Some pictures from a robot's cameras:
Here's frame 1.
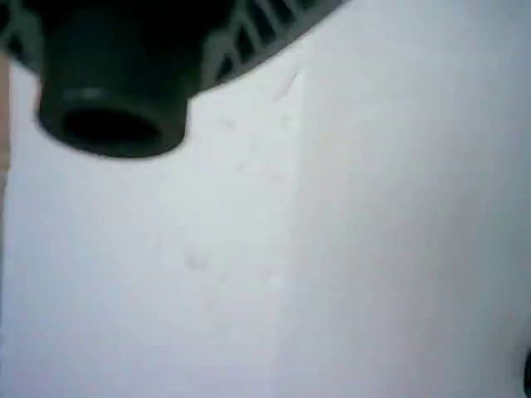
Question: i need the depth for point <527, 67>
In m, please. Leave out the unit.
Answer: 0.145

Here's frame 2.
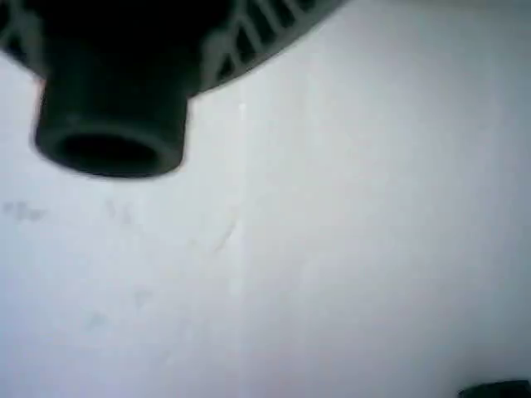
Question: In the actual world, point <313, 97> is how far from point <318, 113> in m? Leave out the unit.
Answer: 0.006

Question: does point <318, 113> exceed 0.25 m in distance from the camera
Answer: no

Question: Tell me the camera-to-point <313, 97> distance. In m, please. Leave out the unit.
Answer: 0.139

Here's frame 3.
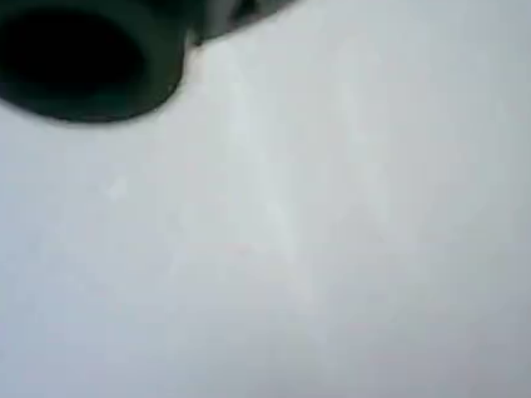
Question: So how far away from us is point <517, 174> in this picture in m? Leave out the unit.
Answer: 0.138

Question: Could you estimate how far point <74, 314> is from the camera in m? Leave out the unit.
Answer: 0.128

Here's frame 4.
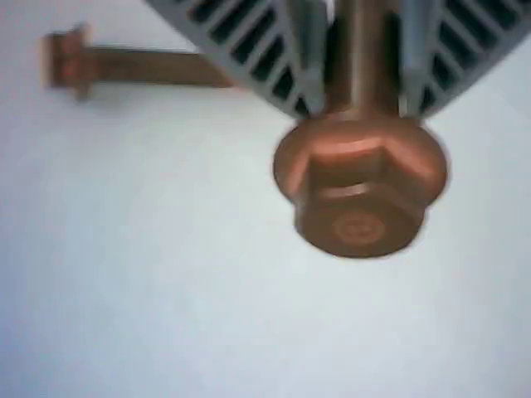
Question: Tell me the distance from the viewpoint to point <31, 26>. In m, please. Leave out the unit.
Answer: 0.116

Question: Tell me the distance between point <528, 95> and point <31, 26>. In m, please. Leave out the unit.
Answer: 0.192

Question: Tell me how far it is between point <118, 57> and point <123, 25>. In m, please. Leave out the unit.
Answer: 0.011

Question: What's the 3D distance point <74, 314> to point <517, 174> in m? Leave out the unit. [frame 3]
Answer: 0.109

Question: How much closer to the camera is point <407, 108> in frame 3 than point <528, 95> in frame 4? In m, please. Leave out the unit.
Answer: 0.029

